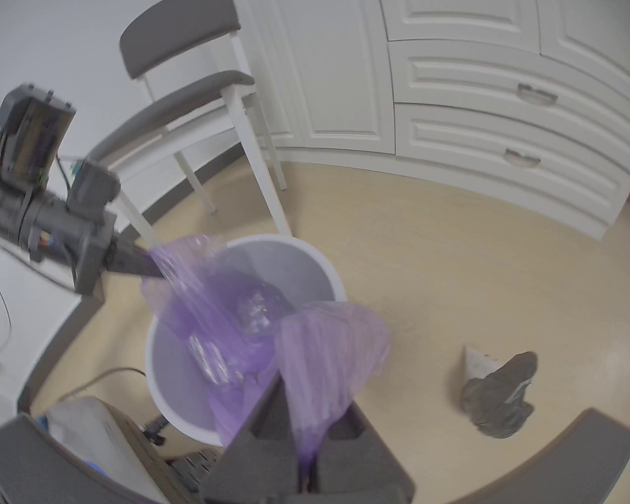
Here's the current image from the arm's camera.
How far away does the spot at pixel [370, 106] sit from the point where this was shot?
[A] 85.2 centimetres [B] 126.1 centimetres [C] 57.6 centimetres
[C]
Checking: how far is the spot at pixel [379, 244] from my camera right now?
[A] 52.5 centimetres [B] 94.6 centimetres
[A]
What's the range from the camera to the spot at pixel [131, 357]?
[A] 26.2 centimetres [B] 41.4 centimetres
[B]
depth of the spot at pixel [368, 182]
[A] 72.9 centimetres [B] 144.2 centimetres [C] 285.2 centimetres
[A]
How far does the spot at pixel [440, 325] lie from the point of view of this shot?
[A] 22.4 centimetres [B] 14.1 centimetres [C] 35.5 centimetres
[C]
How far off is the spot at pixel [298, 106] from whoever took this picture?
[A] 143.1 centimetres [B] 577.5 centimetres [C] 71.2 centimetres [D] 287.5 centimetres
[C]
